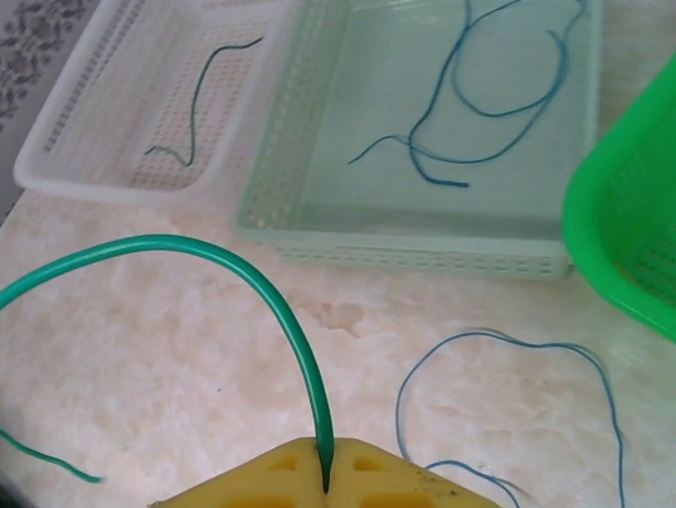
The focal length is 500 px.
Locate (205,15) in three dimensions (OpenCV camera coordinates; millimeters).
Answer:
(-171, -308, 648)

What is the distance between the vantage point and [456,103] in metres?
0.461

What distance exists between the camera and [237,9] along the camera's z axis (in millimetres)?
625

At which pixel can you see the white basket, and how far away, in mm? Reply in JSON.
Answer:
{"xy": [86, 110], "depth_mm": 561}

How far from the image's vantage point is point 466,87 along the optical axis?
465 millimetres

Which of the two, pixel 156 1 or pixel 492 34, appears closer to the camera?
pixel 492 34

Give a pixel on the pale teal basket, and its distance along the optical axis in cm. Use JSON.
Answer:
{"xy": [427, 240], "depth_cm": 32.5}

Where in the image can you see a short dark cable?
[193,116]

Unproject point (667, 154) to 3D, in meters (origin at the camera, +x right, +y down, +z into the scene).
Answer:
(0.212, -0.064, 0.324)

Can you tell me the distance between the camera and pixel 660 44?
418 millimetres

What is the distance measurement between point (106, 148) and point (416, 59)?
0.365 m

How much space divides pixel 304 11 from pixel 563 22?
0.235 m

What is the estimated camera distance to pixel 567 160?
39.9cm

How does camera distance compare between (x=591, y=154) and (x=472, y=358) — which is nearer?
(x=591, y=154)

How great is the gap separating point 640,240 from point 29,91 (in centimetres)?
76.6

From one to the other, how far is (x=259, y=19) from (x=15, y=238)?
0.415 meters

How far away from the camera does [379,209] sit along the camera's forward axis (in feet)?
1.456

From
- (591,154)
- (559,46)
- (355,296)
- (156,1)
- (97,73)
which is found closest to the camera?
(591,154)

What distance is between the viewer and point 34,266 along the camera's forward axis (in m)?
0.586

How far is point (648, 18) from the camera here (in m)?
0.432
